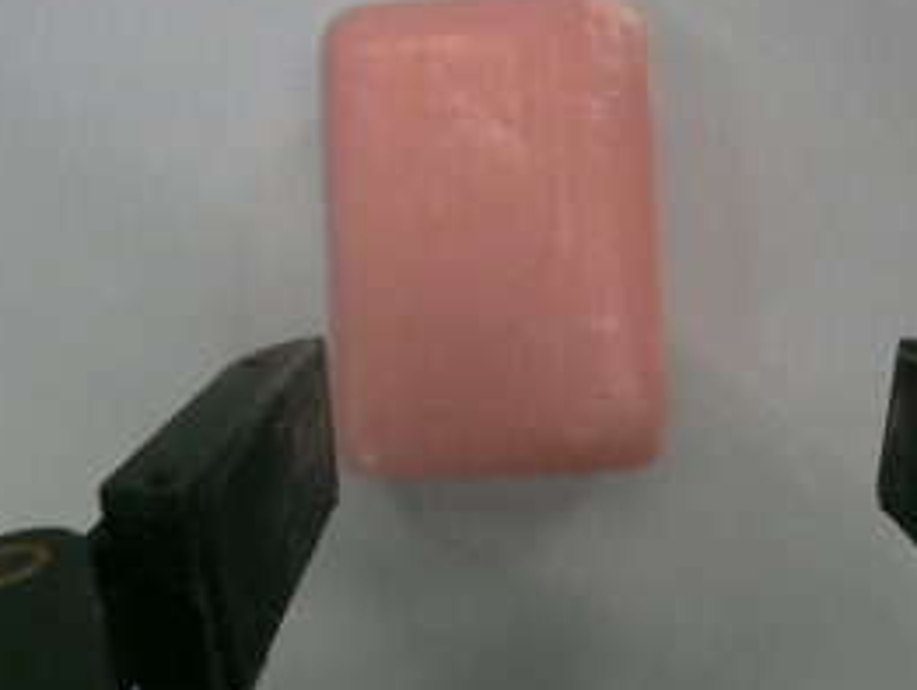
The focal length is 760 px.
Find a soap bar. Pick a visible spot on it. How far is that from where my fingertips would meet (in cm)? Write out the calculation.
Where the fingertips would meet: pixel (608, 387), depth ≈ 11.2 cm
Soap bar: pixel (495, 345), depth ≈ 11.4 cm
Ahead = object depth − fingertip depth = 11.4 − 11.2 = 0.2 cm
Right of the fingertips ≈ -1.7 cm
Down from the fingertips ≈ -0.6 cm
Straight-line distance = √(ahead² + right² + down²) = √(0.2² + (-1.7)² + (-0.6)²) = 1.8 cm
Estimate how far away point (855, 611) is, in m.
0.139
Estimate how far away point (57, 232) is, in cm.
14.6
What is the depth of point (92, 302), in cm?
14.5
